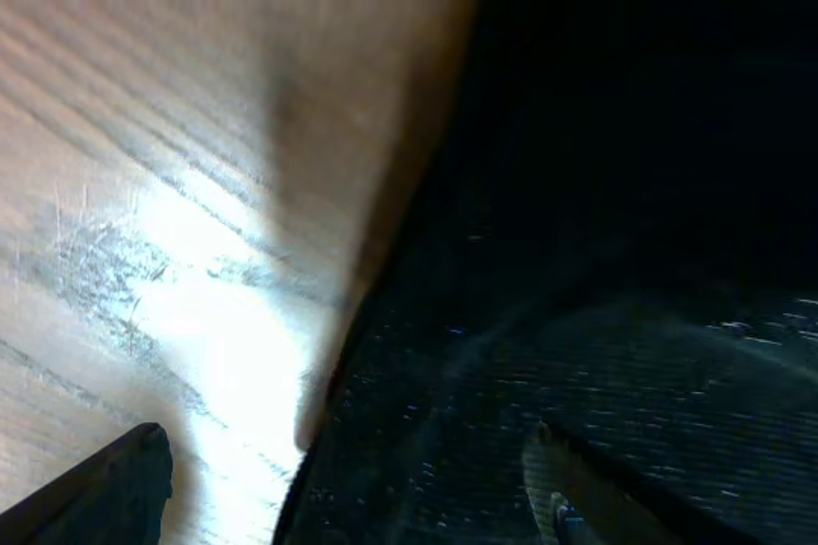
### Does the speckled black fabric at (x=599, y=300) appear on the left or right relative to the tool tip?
right

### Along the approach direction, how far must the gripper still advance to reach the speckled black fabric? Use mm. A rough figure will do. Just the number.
76

